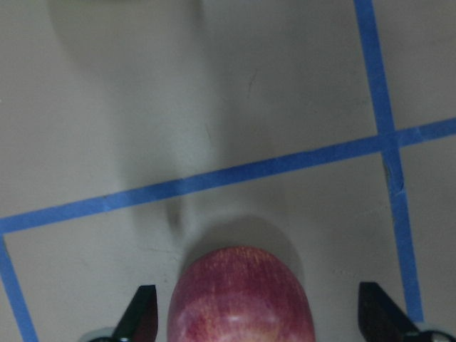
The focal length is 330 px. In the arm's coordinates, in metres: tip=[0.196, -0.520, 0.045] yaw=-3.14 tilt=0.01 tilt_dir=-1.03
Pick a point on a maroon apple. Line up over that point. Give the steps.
Maroon apple: pixel (238, 295)
Spot straight below the gripper: (255, 290)
Offset right in the picture ≈ -0.008 m
Offset up in the picture ≈ 0.005 m
Picture right, in the arm's axes = (cos(yaw), sin(yaw)) = (cos(-3.14), sin(-3.14)) = (-1.000, -0.002)
Picture up, in the arm's axes = (-sin(yaw), cos(yaw)) = (0.002, -1.000)
Move = offset right × picture right + offset up × picture up = -0.008 × (-1.000, -0.002) + 0.005 × (0.002, -1.000) = (0.008, -0.005) m
New position = tip + move = (0.196, -0.520) + (0.008, -0.005) = (0.204, -0.525) m
Distance to move = √(0.008² + (-0.005)²) = 0.009 m
Lined up before the move (within 0.02 m)? 0.009 < 0.02, so yes
